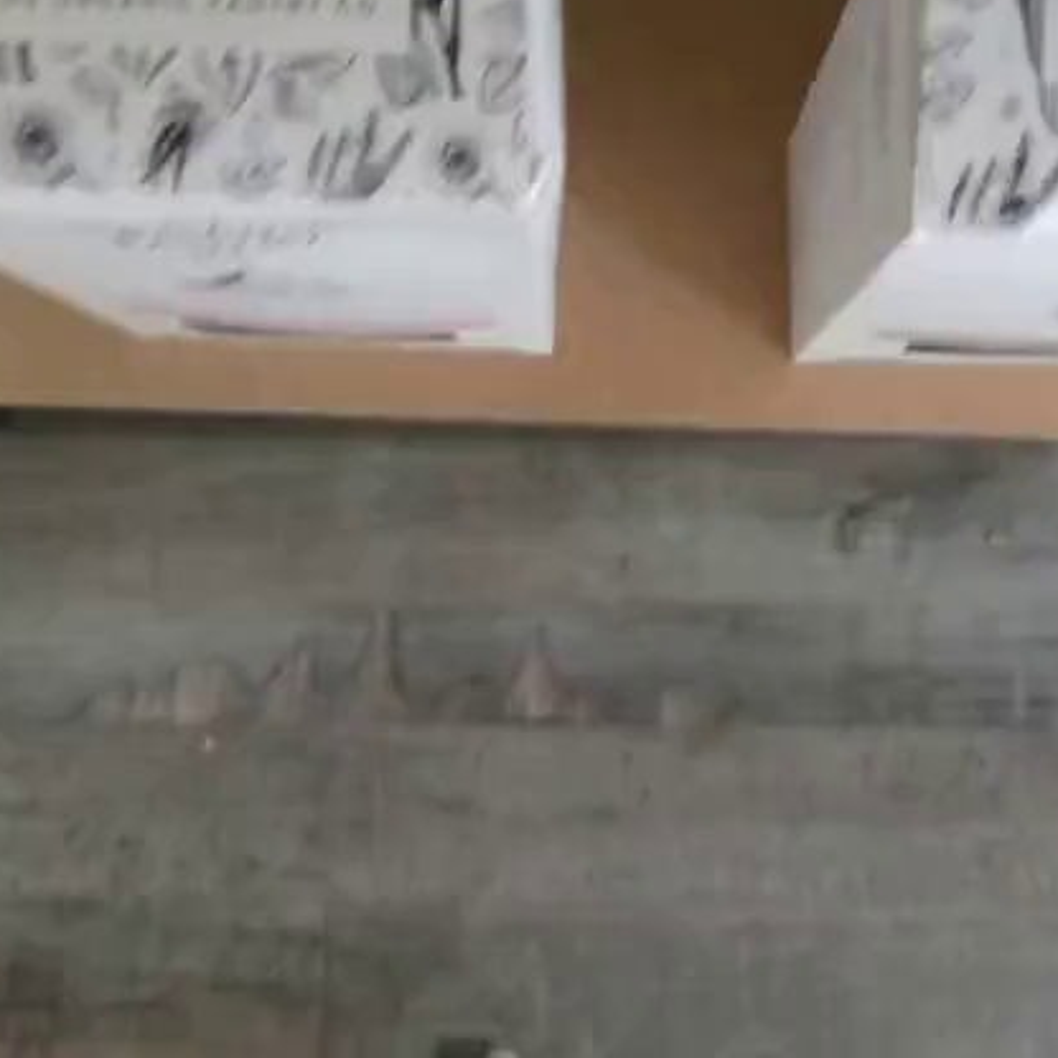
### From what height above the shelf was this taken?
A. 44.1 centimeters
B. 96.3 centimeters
A. 44.1 centimeters

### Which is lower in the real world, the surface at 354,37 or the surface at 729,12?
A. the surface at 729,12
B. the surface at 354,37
A. the surface at 729,12

